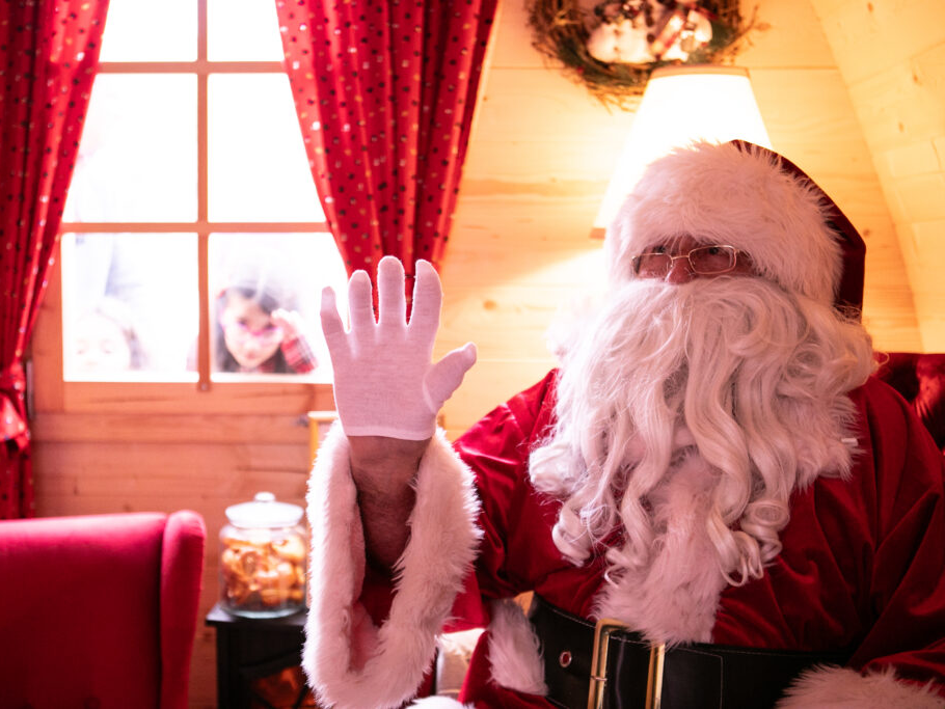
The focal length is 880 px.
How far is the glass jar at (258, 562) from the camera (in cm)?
205.1
